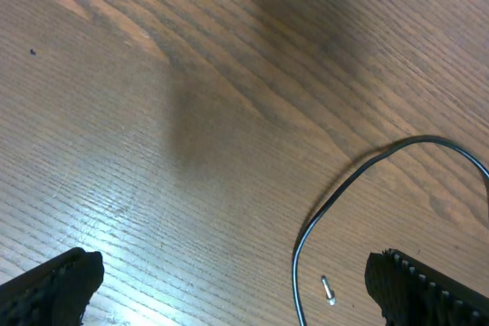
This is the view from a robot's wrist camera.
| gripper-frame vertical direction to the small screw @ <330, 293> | Down. |
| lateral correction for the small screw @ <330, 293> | Right. |
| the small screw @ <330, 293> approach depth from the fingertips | 3.9 in. |
